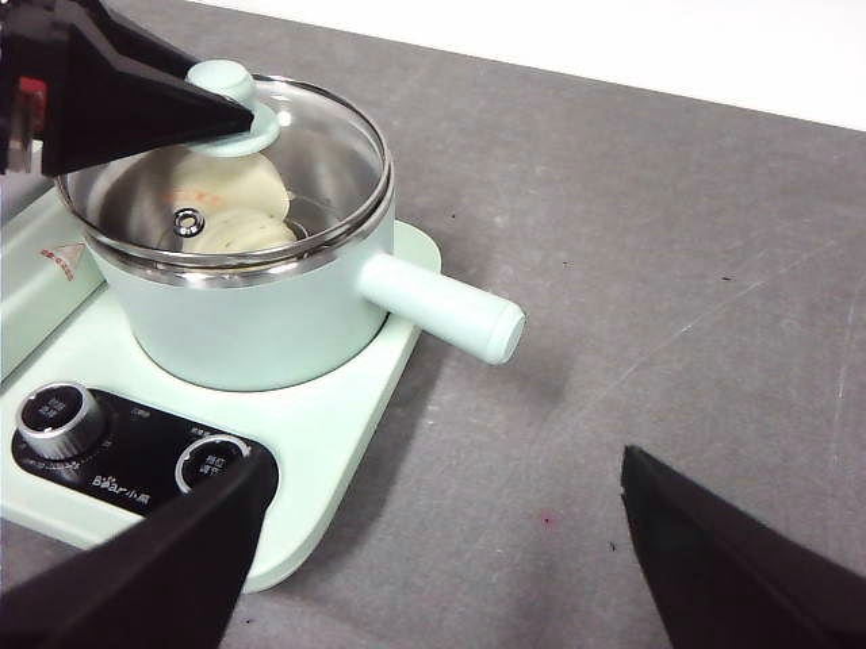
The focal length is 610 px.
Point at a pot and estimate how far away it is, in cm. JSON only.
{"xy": [233, 310], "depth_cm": 27.8}
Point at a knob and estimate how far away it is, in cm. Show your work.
Position in the image: (61, 419)
Edge pixels: (38, 388), (81, 452)
Size in pixels = sqrt((81 - 38)^2 + (452 - 388)^2) = 77 px
True size: about 3.7 cm
Distance = focal length * true size / size in pixels = 610 * 3.7 / 77 = 29.3 cm
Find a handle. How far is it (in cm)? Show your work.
Position in the image: (462, 314)
Edge pixels: (364, 265), (517, 341)
Size in pixels = sqrt((517 - 364)^2 + (341 - 265)^2) = 171 px
True size: about 8.4 cm
Distance = focal length * true size / size in pixels = 610 * 8.4 / 171 = 30.0 cm
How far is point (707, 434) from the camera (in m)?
0.390
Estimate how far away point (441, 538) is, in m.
0.335
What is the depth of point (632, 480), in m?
0.113
